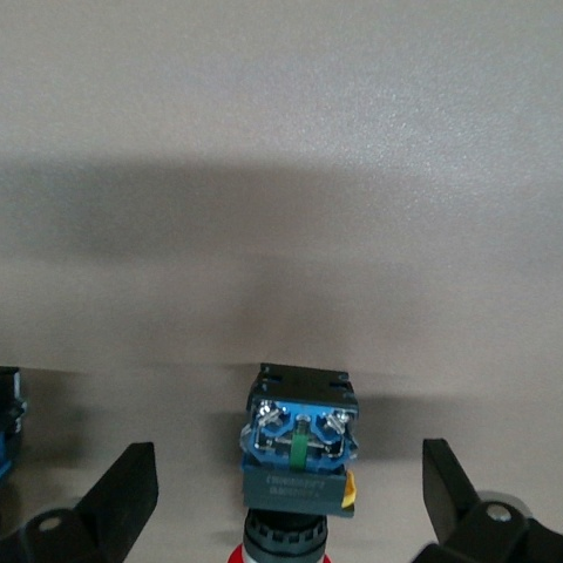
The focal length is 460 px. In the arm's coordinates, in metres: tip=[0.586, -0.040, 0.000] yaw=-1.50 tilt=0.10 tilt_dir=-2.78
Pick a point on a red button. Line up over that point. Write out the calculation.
Red button: pixel (299, 440)
Going straight down, the gripper lands at: (289, 448)
Error right in the image ~ 0.004 m
Error up in the image ~ 0.016 m
Image right, in the arm's axes = (cos(yaw), sin(yaw)) = (cos(-1.50), sin(-1.50)) = (0.071, -0.997)
Image up, in the arm's axes = (-sin(yaw), cos(yaw)) = (0.997, 0.071)
Move = error right * image right + error up * image up = 0.004 * (0.071, -0.997) + 0.016 * (0.997, 0.071) = (0.016, -0.003) m
Goal = tip + move = (0.586, -0.040) + (0.016, -0.003) = (0.602, -0.043) m
Distance to move = sqrt(0.016**2 + (-0.003)**2) = 0.016 m
Lined up before moving (within 0.02 m)? 0.016 < 0.02, so yes
